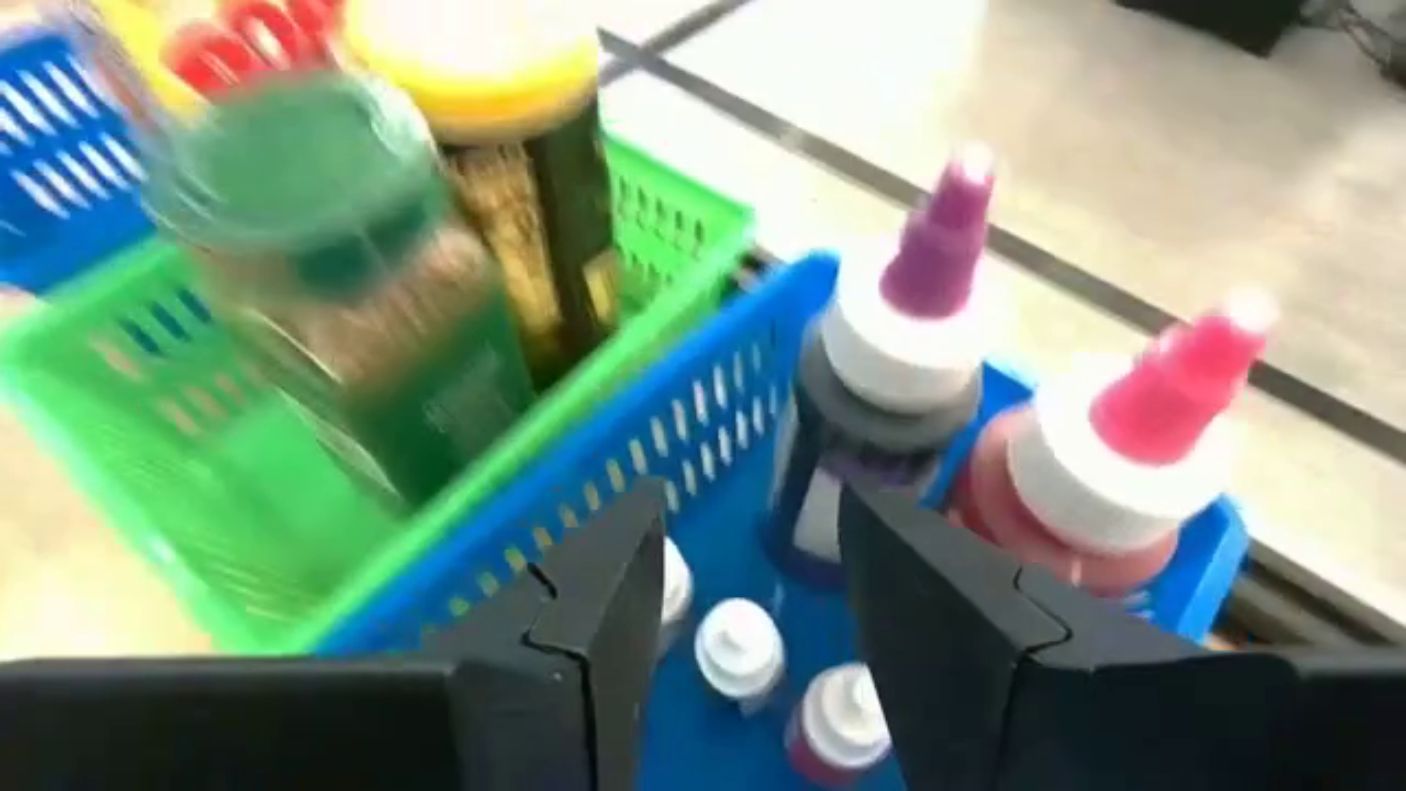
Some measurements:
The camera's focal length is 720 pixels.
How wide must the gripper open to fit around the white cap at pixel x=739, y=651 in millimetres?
20 mm
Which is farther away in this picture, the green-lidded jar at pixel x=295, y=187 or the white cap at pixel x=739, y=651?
The white cap
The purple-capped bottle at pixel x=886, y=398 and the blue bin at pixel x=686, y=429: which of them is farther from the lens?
The blue bin
